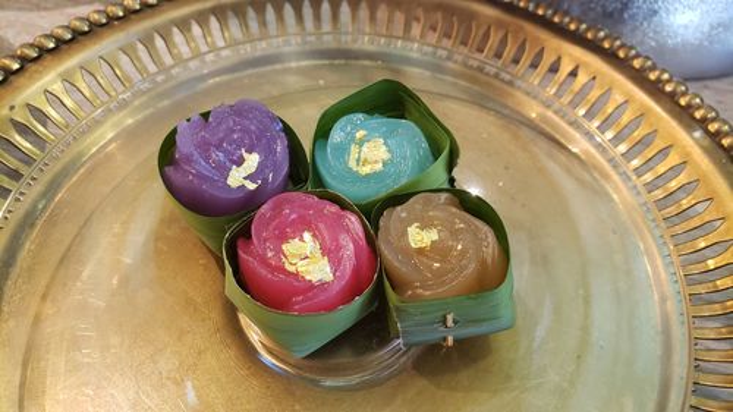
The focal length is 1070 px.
<question>How much distance separates the camera from the purple dessert at (229, 160), in millimeters? Roughly is fine. Leave out the unit.</question>
<answer>334</answer>
<question>Could you estimate how far the gold leaf flake at (307, 258) is from the camera, in millimeters? Roughly is fine. Leave out the unit.</question>
<answer>316</answer>
<question>Any idea how far the gold leaf flake at (307, 258) is from the teal dessert at (371, 156), in millimeters? Roughly is fine. Leave out the unit.</question>
<answer>45</answer>
<question>Give the 3D distance separating the purple dessert at (229, 160) and the pink dessert at (305, 255). I need it in millimeters. Roughly is fine. Leave out the unit.</question>
<answer>42</answer>
<question>What's the camera depth reading for the pink dessert at (305, 255), in millimeters? Roughly is fine. Leave out the unit.</question>
<answer>317</answer>
<question>I'd like the distance from the camera to the teal dessert at (371, 156). I need it in millimeters. Roughly is fine. Leave out the unit.</question>
<answer>342</answer>
